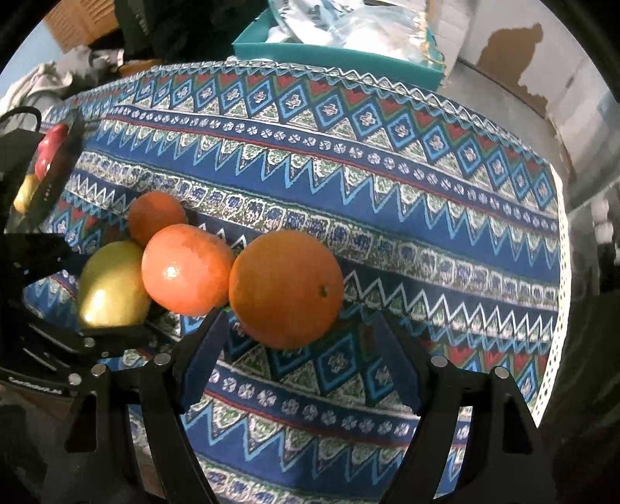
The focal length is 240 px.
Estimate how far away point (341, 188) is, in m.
0.19
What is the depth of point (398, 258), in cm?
16.8
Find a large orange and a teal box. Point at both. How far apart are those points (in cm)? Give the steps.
Large orange: pixel (287, 286), depth: about 11.1 cm
Teal box: pixel (336, 56), depth: about 27.0 cm
Offset in the image plane: about 31.4 cm
Depth offset = 27.0 - 11.1 = 15.9 cm
Distance = sqrt(offset in the image plane^2 + depth offset^2) = sqrt(31.4^2 + 15.9^2) = 35.2 cm
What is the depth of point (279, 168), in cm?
19.5
